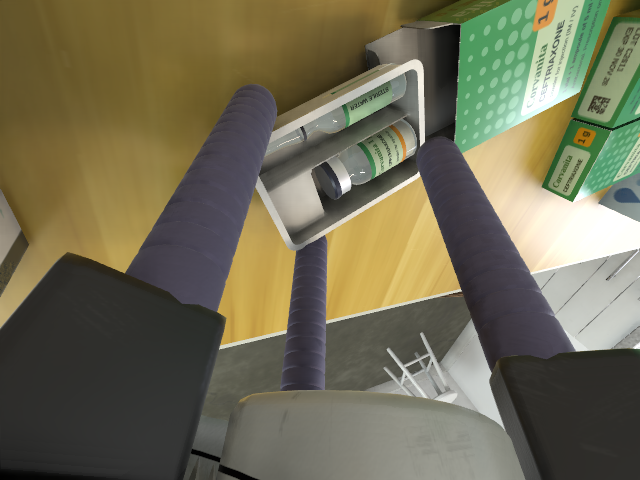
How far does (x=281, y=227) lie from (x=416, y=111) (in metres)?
0.087

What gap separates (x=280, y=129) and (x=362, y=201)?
0.214 feet

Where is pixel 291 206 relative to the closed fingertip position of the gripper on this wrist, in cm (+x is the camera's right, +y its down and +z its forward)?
(-2.1, 1.7, 0.7)

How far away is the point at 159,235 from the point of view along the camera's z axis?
52mm

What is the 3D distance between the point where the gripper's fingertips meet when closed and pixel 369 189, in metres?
0.034

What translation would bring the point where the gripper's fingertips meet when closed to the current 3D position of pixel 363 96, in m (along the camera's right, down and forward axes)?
(0.012, -0.030, -0.009)

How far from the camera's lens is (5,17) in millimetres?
96

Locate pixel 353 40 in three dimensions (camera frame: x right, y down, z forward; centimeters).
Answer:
(1.6, -9.8, 14.2)

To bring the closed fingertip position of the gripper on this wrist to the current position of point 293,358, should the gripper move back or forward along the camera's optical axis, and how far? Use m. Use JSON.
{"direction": "back", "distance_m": 0.026}

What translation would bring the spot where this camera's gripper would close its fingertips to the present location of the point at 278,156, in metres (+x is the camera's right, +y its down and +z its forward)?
(-0.027, -0.007, 0.005)

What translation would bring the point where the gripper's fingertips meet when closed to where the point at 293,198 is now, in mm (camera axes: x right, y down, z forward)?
(-20, 13, 5)

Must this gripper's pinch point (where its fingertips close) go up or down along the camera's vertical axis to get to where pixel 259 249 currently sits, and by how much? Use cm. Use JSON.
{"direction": "down", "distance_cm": 4.0}

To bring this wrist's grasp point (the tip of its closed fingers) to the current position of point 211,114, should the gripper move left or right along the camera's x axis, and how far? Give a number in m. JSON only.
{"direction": "left", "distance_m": 0.058}

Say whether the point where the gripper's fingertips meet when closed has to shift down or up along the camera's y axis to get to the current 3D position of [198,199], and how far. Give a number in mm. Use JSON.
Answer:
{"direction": "down", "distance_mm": 25}

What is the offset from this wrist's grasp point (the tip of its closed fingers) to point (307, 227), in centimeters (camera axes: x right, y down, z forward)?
(-1.4, 2.7, 1.9)

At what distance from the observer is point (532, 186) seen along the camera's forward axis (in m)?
0.283

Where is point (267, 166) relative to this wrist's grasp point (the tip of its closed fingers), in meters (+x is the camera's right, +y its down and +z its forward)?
(-0.033, -0.002, 0.005)

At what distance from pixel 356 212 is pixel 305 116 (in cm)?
5.9

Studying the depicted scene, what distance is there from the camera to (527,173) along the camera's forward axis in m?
0.267

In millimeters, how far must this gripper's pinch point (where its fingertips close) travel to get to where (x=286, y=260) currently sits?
95
